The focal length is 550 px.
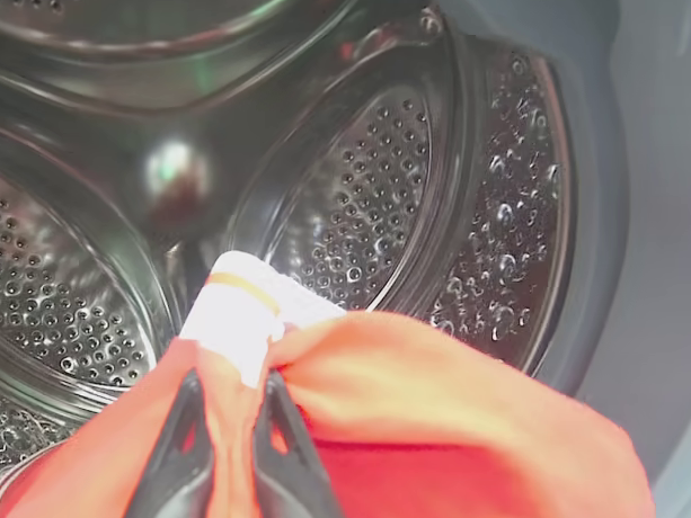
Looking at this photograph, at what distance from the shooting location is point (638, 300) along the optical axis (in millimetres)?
184

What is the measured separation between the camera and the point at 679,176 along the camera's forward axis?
0.165m

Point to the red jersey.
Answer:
(459,498)

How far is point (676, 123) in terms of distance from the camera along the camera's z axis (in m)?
0.159

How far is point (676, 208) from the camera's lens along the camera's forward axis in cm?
16.8

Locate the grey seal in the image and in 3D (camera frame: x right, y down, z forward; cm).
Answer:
(675, 228), at (8.8, -0.8, 17.0)

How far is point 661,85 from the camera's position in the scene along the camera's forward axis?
0.516 feet
